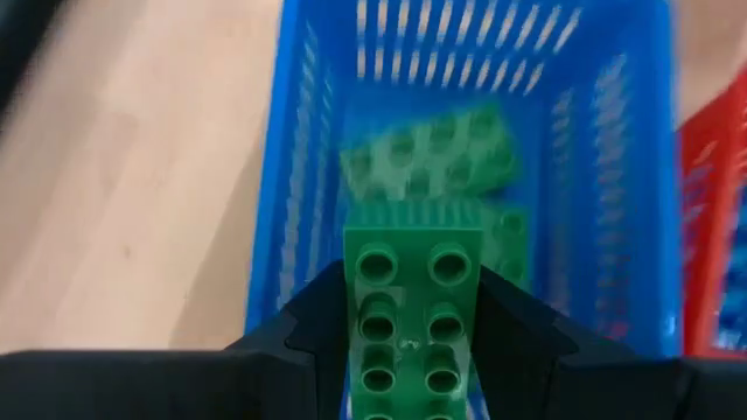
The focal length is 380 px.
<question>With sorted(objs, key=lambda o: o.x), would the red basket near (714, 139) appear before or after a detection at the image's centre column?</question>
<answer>after</answer>
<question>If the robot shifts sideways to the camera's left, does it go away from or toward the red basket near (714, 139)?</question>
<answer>away from</answer>
